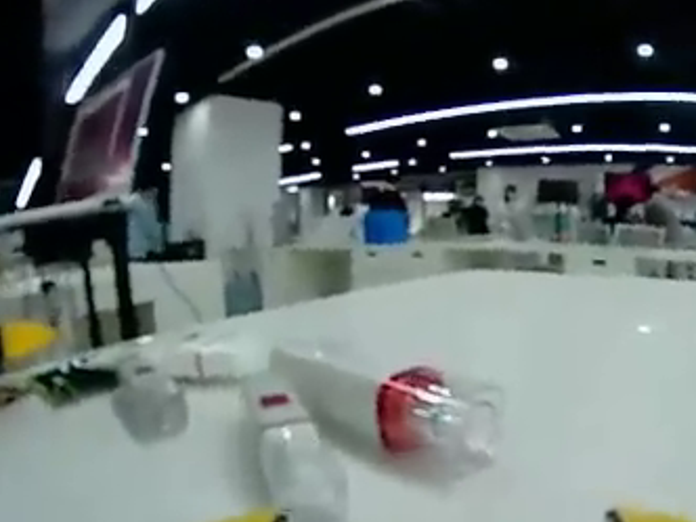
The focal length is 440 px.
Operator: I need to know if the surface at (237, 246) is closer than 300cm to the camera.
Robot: no
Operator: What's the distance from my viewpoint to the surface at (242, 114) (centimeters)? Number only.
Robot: 431
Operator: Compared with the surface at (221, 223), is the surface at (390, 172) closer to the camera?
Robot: no
